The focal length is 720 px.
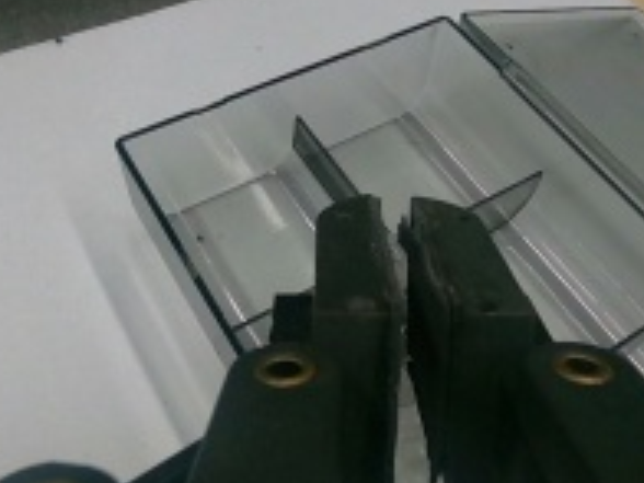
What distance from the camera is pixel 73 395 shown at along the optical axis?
0.685 ft

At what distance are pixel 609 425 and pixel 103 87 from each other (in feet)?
0.816

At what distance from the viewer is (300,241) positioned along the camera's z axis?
0.238m

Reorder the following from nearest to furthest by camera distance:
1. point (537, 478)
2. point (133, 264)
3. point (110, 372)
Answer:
point (537, 478)
point (110, 372)
point (133, 264)

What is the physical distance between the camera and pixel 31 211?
24.1 cm

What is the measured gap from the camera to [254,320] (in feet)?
0.716

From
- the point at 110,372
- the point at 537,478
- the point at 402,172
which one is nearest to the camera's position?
the point at 537,478

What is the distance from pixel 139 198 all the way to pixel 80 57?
10.5 cm

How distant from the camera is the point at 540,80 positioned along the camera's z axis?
0.788ft

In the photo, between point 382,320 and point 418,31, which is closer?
point 382,320

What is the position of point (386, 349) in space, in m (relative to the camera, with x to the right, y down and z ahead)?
(0.007, 0.012, 0.080)

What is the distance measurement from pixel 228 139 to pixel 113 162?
5.2 cm

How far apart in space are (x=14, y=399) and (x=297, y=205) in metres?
0.106

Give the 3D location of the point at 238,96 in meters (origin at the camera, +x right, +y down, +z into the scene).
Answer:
(-0.025, -0.044, 0.215)

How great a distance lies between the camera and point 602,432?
0.204 ft

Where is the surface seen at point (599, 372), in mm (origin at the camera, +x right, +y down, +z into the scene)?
(28, 13, 71)

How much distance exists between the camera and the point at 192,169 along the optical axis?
22.9cm

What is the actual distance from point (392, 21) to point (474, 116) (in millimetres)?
77

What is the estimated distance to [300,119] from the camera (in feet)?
0.787

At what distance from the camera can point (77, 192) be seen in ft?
0.810

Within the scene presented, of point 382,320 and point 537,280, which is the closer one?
point 382,320

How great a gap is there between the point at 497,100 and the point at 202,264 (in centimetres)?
11.4

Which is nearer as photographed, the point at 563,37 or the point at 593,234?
the point at 593,234
